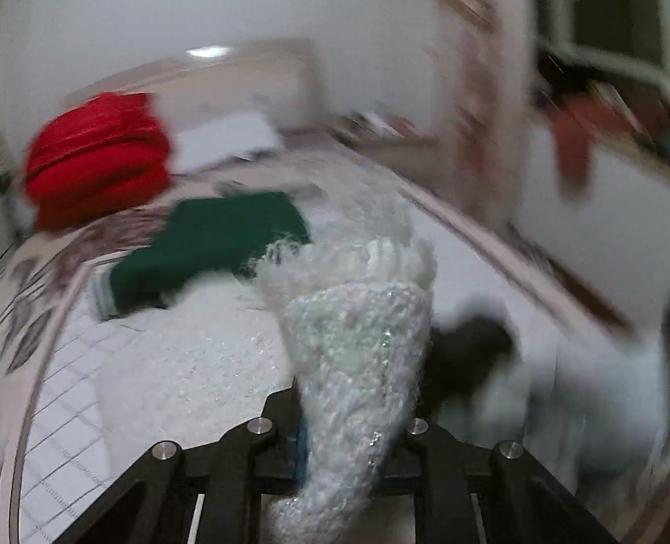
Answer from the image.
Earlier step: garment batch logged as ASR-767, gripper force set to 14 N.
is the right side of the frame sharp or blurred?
It's noticeably blurred.

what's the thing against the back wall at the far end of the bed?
A headboard

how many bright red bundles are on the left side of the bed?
Just one

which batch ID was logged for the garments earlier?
The garment batch was logged as ASR-767.

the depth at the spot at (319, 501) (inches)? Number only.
2.4

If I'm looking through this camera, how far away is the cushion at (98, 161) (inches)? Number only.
28.1

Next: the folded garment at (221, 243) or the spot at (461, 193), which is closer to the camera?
folded garment at (221, 243)

